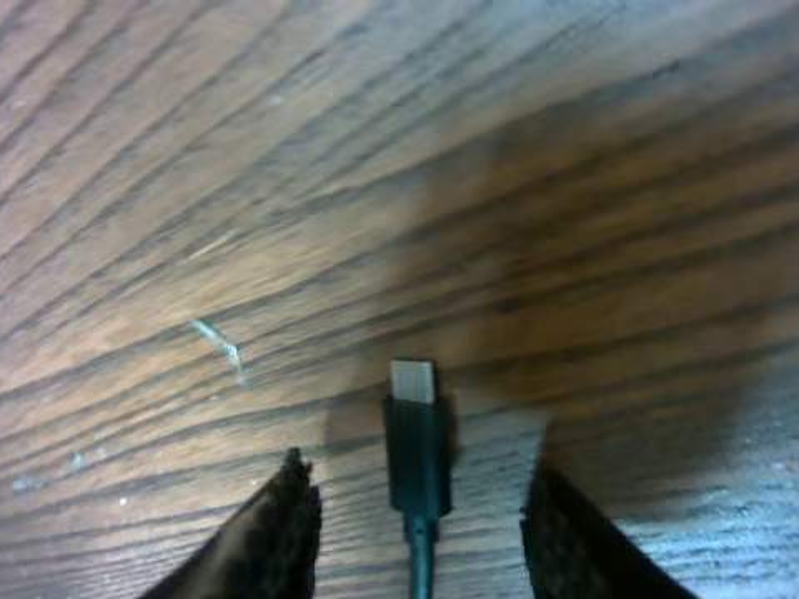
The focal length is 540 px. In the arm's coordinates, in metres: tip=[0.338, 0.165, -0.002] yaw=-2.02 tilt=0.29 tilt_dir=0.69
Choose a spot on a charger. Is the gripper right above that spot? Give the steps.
Charger: at (413, 436)
Where the gripper would land: (433, 495)
Error right in the image: about -0.003 m
Error up in the image: about 0.011 m
Image right, in the arm's axes = (cos(yaw), sin(yaw)) = (cos(-2.02), sin(-2.02)) = (-0.434, -0.901)
Image up, in the arm's axes = (-sin(yaw), cos(yaw)) = (0.901, -0.434)
Move = error right * image right + error up * image up = -0.003 * (-0.434, -0.901) + 0.011 * (0.901, -0.434) = (0.011, -0.002) m
Goal = tip + move = (0.338, 0.165) + (0.011, -0.002) = (0.349, 0.163) m
Length of the move = sqrt(0.011^2 + (-0.002)^2) = 0.011 m
Lined up (within 0.02 m)? 0.011 < 0.02, so yes
